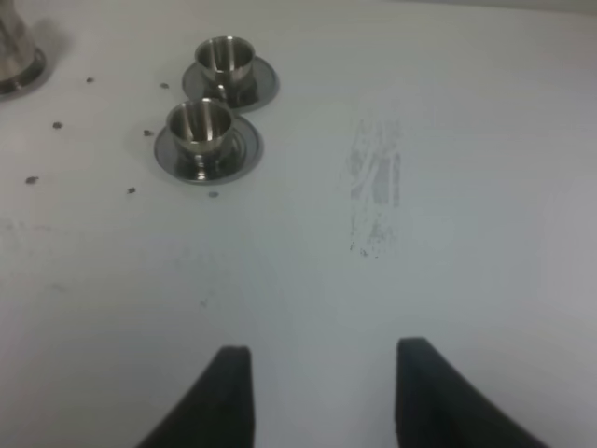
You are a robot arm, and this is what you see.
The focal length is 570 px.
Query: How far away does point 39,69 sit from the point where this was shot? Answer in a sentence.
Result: The depth of point 39,69 is 59.5 cm.
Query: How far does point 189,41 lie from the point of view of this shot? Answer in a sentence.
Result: From the viewpoint of this photo, point 189,41 is 63.9 cm away.
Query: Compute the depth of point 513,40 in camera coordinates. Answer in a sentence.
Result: Point 513,40 is at a depth of 64.5 cm.
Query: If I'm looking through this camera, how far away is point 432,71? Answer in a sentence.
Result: Point 432,71 lies at roughly 60.8 cm from the camera.
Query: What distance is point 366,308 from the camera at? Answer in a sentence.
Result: From the look of it, point 366,308 is 42.3 cm from the camera.
